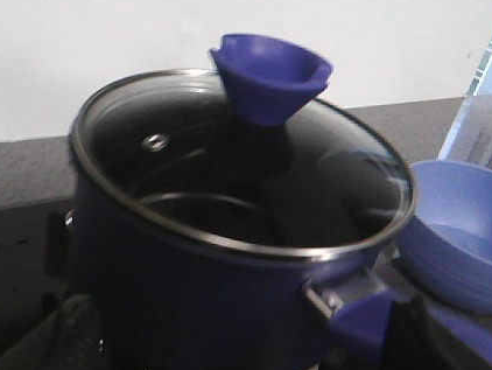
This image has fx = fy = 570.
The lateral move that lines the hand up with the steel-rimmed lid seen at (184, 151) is three centimetres left.
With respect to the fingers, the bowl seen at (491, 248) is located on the right.
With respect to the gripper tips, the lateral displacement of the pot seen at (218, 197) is one centimetre left.
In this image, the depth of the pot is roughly twenty-four centimetres.
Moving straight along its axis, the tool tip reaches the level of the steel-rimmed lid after sixteen centimetres.
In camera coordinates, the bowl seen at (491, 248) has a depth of fifty centimetres.
